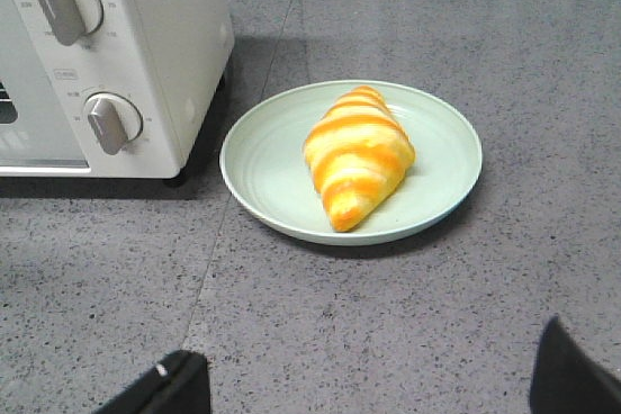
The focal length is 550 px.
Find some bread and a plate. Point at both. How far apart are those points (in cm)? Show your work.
Bread: at (358, 151), depth: about 38.9 cm
Plate: at (266, 173), depth: about 43.5 cm
Offset across the image: about 7.3 cm
Depth offset = 43.5 - 38.9 = 4.6 cm
Total distance = sqrt(offset across the image^2 + depth offset^2) = sqrt(7.3^2 + 4.6^2) = 8.6 cm
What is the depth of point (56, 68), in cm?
33.6
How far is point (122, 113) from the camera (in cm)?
35.4
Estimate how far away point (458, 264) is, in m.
0.372
